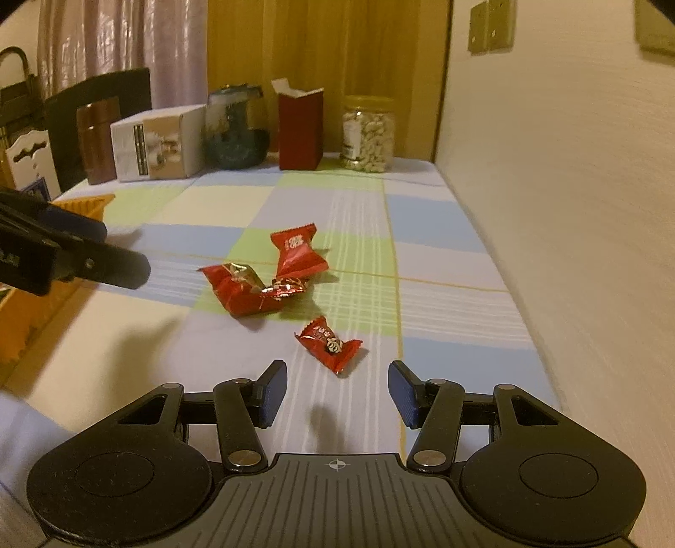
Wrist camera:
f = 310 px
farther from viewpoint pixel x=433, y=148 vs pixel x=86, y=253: pixel x=433, y=148
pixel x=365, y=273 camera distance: 297 millimetres
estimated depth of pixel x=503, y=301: 270 millimetres
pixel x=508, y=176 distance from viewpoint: 296 millimetres
